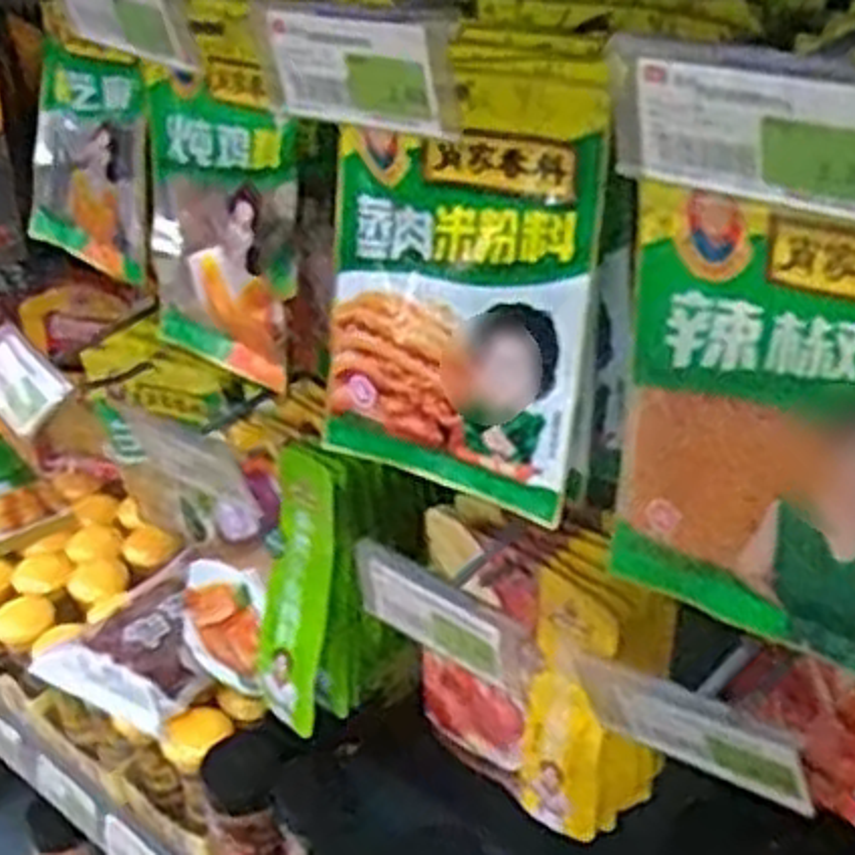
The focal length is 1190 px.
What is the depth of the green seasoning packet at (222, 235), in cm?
62.2
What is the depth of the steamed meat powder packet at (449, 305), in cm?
52.8
